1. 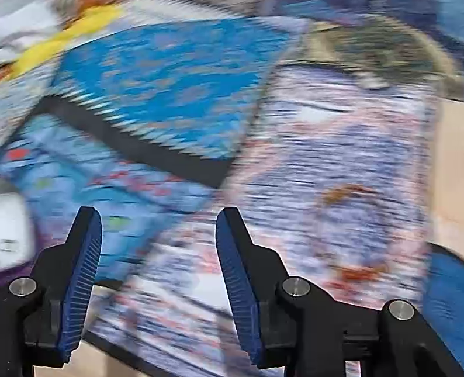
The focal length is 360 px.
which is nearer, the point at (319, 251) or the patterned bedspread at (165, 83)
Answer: the point at (319, 251)
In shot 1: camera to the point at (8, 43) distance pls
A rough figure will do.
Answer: approximately 63 centimeters
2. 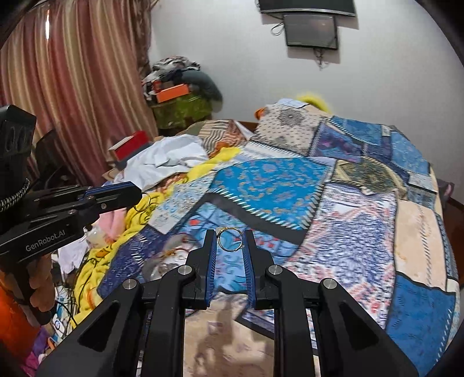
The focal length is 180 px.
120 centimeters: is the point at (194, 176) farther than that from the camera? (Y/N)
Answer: N
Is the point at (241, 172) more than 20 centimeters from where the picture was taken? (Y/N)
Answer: Y
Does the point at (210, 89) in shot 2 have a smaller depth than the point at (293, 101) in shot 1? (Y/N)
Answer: N
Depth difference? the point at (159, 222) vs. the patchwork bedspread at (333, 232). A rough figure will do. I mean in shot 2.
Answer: approximately 16 centimeters
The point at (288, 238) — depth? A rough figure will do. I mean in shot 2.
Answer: approximately 27 centimeters
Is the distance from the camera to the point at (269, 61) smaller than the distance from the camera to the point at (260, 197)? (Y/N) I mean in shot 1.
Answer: N
